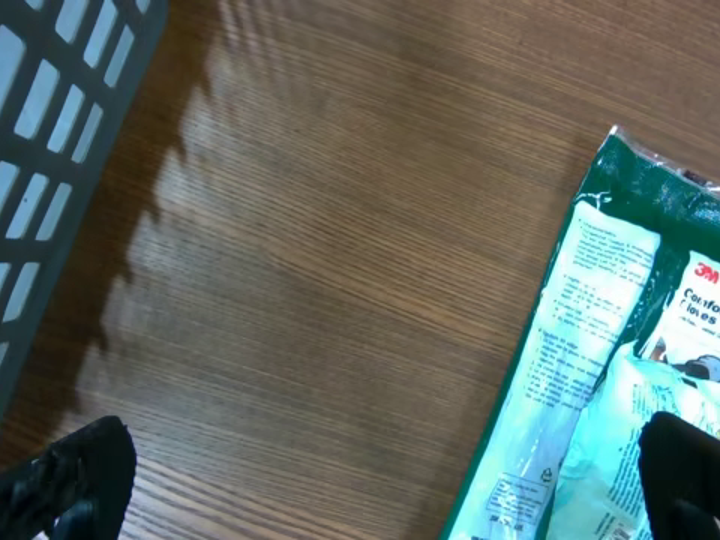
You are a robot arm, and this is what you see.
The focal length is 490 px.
camera-to-surface at (135,294) distance: 10 in
point-to-point distance the surface at (176,204)–the surface at (215,381): 4 in
depth at the surface at (629,80): 11 in
the surface at (578,365) camera distance: 10 in
the surface at (372,54) depth: 11 in
